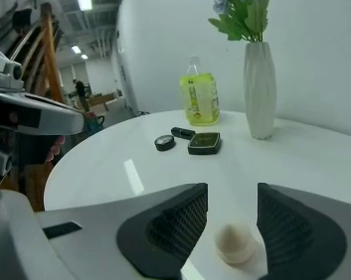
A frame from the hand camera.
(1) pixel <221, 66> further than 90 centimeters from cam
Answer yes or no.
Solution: No.
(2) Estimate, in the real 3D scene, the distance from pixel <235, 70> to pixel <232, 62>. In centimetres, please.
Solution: Roughly 3.2 centimeters in a straight line.
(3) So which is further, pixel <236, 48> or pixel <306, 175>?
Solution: Pixel <236, 48> is more distant.
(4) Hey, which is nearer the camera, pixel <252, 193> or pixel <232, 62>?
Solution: Pixel <252, 193> is closer.
